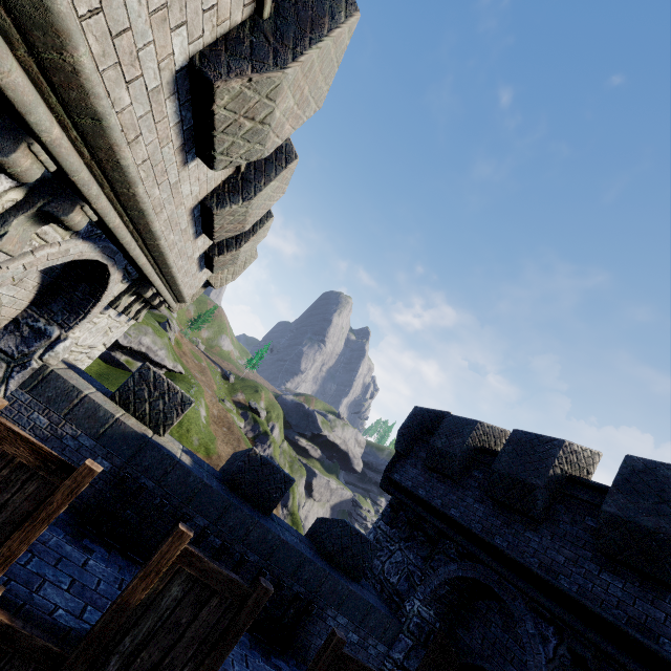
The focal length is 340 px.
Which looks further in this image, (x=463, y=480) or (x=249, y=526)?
(x=463, y=480)

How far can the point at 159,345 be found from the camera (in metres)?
45.7

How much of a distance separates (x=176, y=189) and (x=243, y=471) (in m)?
5.99

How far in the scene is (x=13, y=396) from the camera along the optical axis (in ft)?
19.2

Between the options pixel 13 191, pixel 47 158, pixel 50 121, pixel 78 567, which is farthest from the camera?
pixel 78 567

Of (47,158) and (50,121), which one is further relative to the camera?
(47,158)

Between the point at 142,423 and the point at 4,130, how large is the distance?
5996mm

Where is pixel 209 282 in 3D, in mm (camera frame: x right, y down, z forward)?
(-3822, -1602, 10148)

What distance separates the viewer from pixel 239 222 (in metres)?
6.05

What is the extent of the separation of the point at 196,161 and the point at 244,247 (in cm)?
383

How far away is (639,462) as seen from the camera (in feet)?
19.7

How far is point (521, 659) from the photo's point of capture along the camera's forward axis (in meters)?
6.92

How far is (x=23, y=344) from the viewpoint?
5.91m

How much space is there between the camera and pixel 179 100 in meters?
3.01

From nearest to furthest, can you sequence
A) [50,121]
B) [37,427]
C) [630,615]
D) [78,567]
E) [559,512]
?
1. [50,121]
2. [78,567]
3. [630,615]
4. [37,427]
5. [559,512]

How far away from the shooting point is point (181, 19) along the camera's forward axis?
238cm

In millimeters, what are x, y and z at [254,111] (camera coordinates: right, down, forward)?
(-801, -2206, 3307)

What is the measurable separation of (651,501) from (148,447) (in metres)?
8.87

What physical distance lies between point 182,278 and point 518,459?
8897mm

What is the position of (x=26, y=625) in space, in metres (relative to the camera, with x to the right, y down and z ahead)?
(-2.54, 2.38, 2.76)

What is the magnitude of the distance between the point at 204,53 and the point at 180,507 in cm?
715

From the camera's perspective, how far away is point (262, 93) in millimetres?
3121
